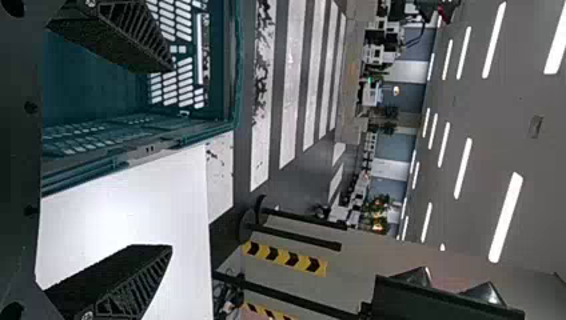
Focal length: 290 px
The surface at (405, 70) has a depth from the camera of 13775 millimetres.
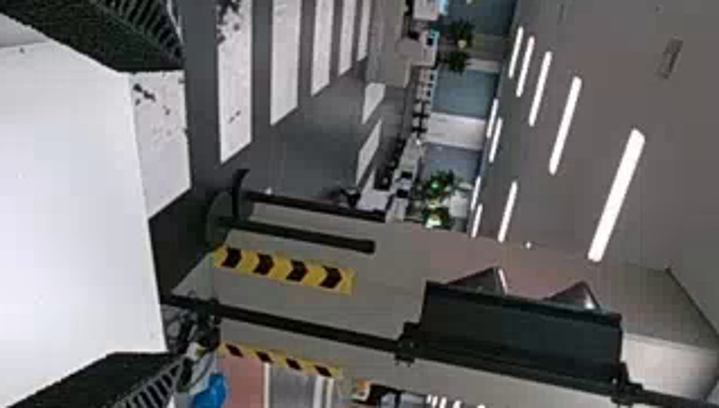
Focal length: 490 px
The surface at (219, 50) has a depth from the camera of 2408 millimetres.
